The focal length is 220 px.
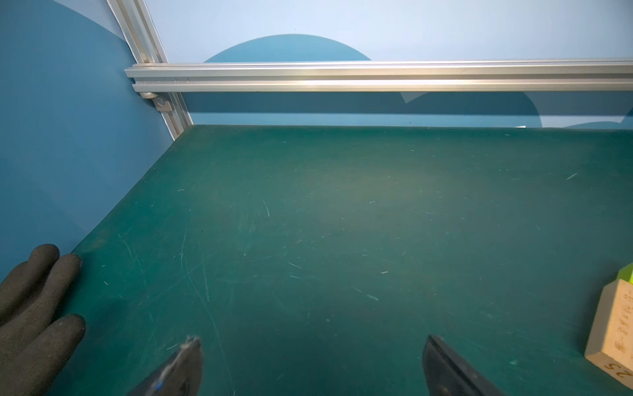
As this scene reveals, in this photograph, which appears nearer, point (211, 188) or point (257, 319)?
point (257, 319)

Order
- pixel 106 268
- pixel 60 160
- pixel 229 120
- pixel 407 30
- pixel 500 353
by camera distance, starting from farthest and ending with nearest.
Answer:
pixel 229 120, pixel 407 30, pixel 60 160, pixel 106 268, pixel 500 353

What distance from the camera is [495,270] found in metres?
0.188

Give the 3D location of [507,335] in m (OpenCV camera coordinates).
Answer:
(0.136, 0.085, 0.155)

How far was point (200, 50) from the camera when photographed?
13.88 inches

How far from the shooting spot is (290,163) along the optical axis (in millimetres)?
304

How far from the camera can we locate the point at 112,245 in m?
0.224

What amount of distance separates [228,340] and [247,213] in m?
0.119

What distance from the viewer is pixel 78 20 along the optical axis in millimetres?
266

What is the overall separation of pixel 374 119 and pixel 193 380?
15.14 inches

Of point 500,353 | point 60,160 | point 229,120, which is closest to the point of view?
point 500,353

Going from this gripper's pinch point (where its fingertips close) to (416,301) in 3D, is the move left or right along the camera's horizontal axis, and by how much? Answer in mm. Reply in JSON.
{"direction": "right", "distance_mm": 79}

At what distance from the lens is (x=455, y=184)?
10.27 inches

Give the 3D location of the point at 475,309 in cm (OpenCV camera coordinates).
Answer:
(12.2, 7.3, 16.7)

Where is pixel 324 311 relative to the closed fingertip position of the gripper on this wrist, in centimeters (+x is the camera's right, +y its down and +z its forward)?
(0.8, 2.6, 7.6)

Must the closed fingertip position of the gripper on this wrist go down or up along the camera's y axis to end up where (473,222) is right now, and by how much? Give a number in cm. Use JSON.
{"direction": "up", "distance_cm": 3.4}

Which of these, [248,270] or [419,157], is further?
[419,157]

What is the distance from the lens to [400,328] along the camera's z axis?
159 millimetres

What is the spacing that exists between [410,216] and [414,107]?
0.707ft

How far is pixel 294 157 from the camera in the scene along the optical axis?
0.313 meters

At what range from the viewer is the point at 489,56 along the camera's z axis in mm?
324

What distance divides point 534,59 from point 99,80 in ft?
1.971

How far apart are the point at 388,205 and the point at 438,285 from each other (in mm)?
89

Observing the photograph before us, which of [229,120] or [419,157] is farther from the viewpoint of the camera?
[229,120]

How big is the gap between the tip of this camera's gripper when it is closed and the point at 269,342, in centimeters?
8.2

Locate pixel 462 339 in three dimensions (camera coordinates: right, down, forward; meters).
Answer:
(0.103, 0.087, 0.154)

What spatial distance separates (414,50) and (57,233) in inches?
19.95
